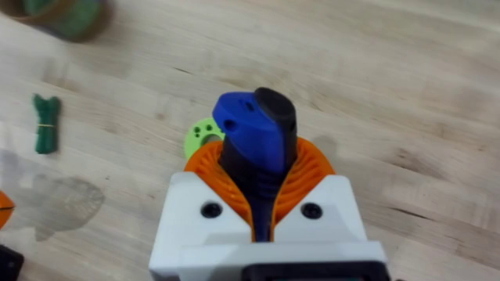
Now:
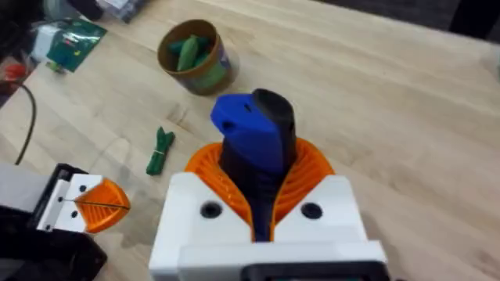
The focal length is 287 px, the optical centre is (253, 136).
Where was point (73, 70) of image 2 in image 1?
out of view
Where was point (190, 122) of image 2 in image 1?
[75, 80]
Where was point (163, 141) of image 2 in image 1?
[47, 110]
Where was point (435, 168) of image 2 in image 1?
[350, 77]
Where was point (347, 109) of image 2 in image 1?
[254, 28]
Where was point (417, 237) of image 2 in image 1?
[341, 150]
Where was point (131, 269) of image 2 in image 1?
[57, 261]
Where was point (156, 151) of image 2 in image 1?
[42, 125]
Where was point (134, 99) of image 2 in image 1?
out of view
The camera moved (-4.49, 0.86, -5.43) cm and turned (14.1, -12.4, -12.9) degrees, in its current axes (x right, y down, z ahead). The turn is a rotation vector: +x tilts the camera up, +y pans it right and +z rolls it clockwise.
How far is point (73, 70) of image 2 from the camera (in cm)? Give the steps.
In image 1: out of view, so can't triangulate
Depth ≈ 83.9 cm
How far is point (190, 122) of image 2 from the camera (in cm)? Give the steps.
In image 1: (75, 80)
Lens distortion: small
Without the rotation = (75, 80) rotated by (-14.1, 12.4, 12.9) degrees = (162, 126)
Shift in x = 162 - 190 = -28 px
Pixels from centre = 162 - 253 = -91 px
Depth = (focal length * move right - pixels from centre * move ahead) / shift = (287 * (-4.49) - (-91) * (-5.43)) / (-28) = (-1288.63 - 494.13) / (-28) = -1782.76 / (-28) = 63.7 cm
